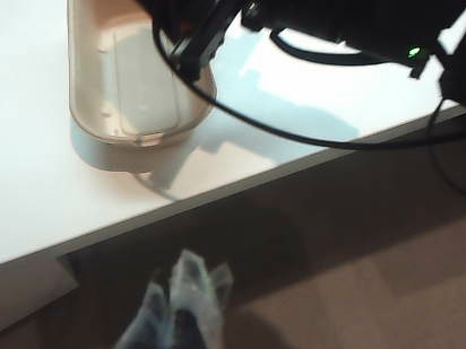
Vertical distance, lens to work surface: 37.6 cm
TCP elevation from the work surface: 27.5 cm
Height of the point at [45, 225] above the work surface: 0.0 cm
